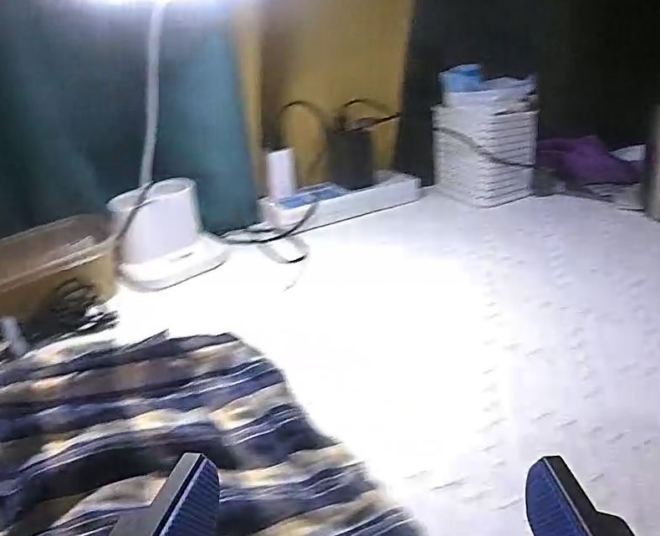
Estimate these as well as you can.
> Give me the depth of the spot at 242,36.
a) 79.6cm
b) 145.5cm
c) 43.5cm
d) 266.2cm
c)
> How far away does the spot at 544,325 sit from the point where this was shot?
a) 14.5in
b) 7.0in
a)
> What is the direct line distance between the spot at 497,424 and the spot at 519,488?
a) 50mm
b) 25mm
a)
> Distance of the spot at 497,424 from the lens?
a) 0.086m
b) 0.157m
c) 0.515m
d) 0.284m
d)
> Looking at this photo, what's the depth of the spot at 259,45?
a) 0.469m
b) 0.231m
a)
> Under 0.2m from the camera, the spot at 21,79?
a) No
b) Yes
a)
